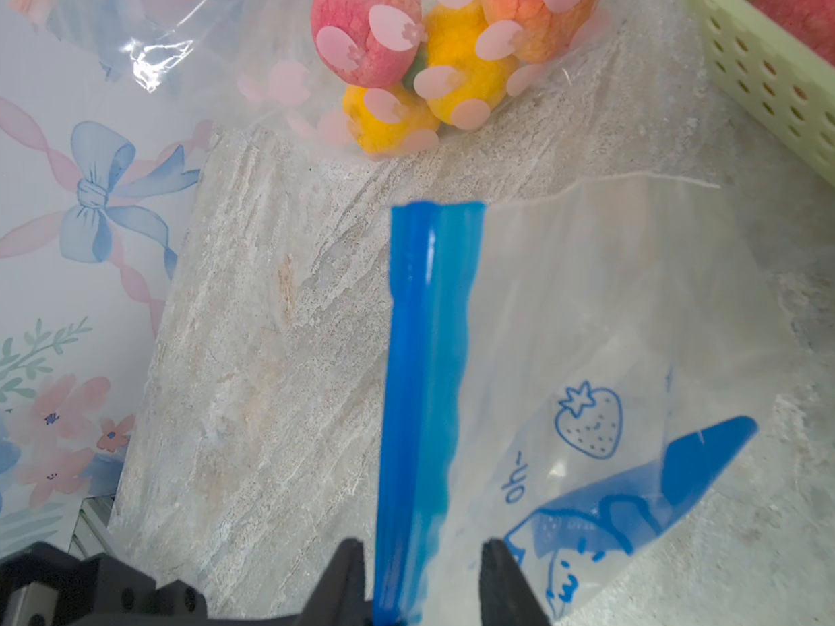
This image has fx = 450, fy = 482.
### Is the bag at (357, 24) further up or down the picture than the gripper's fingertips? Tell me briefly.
The bag at (357, 24) is further up in the picture.

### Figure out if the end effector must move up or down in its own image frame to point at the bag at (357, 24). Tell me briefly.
Up, in the image.

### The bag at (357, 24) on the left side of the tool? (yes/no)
Yes

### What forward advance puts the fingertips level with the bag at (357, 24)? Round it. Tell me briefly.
0.20 m ahead.

